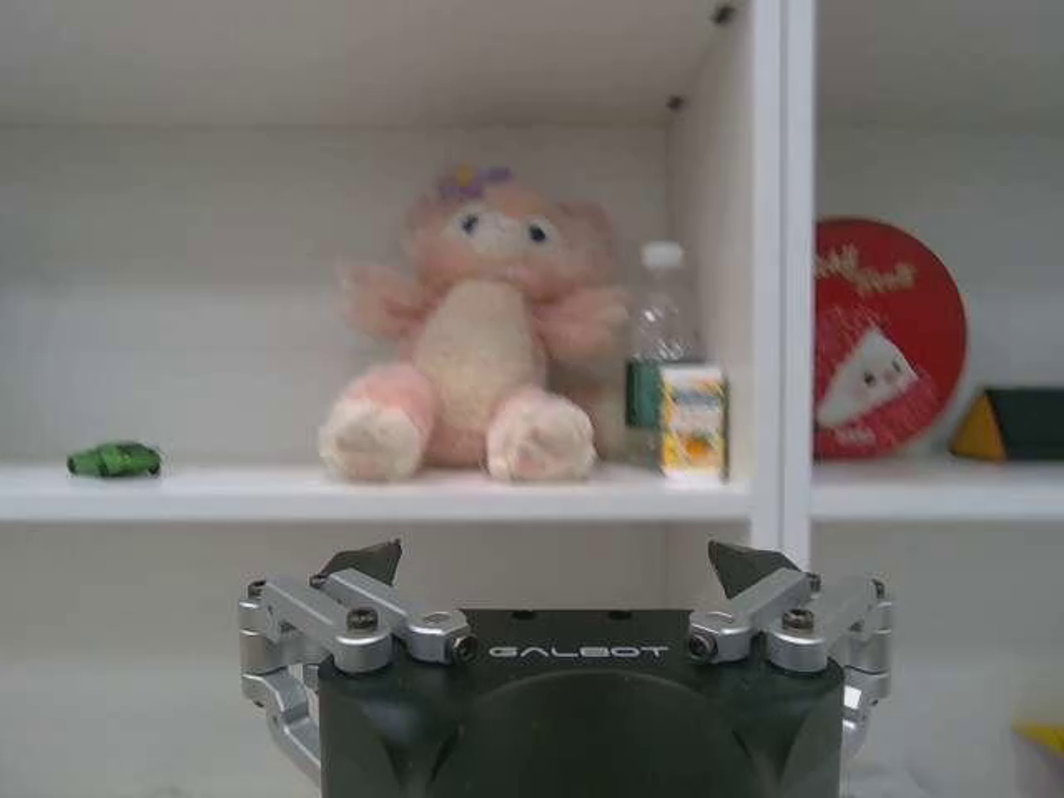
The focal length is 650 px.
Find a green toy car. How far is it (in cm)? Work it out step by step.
Location: (113, 461)
Opposite edges: (67, 460), (162, 460)
Apparent span = 162 - 67 = 95 px
True span ≈ 7.2 cm
Depth = focal length * true span / apparent span = 650 * 7.2 / 95 = 49.3 cm
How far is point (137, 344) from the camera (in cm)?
64.1
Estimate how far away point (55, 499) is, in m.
0.403
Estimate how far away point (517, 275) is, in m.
0.532
